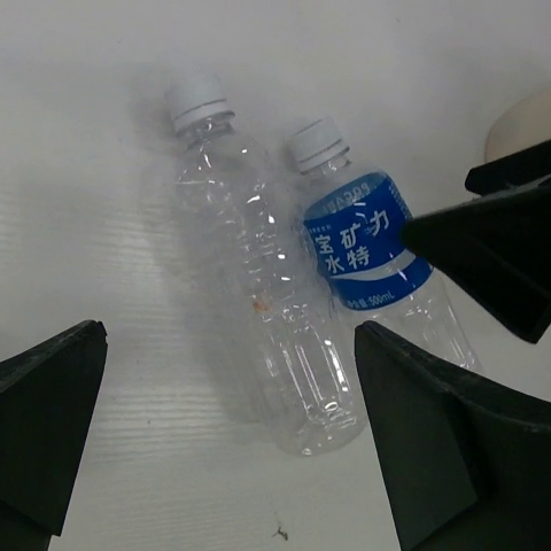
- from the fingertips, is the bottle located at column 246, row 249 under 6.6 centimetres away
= No
